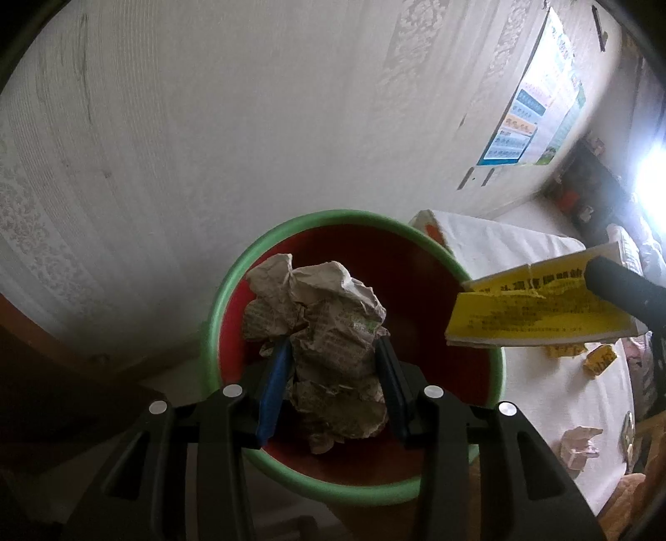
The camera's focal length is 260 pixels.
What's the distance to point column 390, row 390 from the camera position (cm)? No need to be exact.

8

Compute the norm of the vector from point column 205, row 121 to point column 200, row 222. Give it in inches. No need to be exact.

5

